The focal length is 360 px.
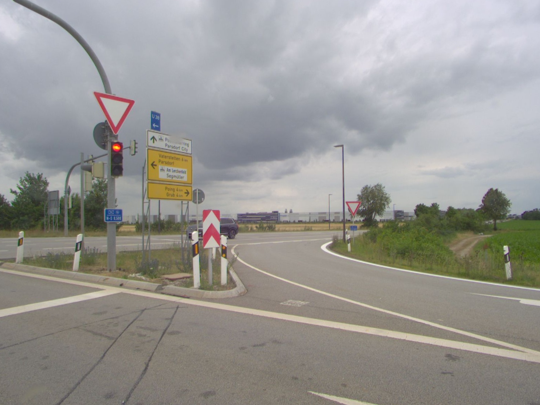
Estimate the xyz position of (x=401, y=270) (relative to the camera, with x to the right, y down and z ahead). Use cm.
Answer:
(470, 234, 1299)

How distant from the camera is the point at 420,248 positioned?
19073 mm

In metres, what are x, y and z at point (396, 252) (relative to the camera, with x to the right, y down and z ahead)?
(6.42, 2.43, 18.45)

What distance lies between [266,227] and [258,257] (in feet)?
151

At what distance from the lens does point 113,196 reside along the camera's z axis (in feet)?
132

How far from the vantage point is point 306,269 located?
455 inches

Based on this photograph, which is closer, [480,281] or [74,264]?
[74,264]

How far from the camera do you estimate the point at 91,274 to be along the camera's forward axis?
8638 millimetres

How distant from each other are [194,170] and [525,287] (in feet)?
40.6

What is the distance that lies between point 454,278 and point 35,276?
11705mm

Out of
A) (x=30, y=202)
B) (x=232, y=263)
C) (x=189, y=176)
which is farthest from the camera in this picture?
(x=30, y=202)

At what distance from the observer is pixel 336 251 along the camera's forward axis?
21015 mm

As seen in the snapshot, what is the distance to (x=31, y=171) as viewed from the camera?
1585 inches

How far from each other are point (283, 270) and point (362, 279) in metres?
2.41

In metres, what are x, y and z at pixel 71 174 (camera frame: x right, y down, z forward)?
(-16.52, -2.21, 29.90)

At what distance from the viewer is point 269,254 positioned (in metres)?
17.3

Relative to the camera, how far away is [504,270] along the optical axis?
11366 millimetres

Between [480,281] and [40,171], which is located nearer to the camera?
[480,281]

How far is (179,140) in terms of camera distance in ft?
44.1

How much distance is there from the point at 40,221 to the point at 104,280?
36285mm

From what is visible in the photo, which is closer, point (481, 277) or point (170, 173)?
point (481, 277)

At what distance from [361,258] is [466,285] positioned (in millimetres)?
7815

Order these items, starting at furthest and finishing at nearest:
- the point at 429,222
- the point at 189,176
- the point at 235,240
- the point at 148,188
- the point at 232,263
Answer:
1. the point at 429,222
2. the point at 235,240
3. the point at 189,176
4. the point at 148,188
5. the point at 232,263
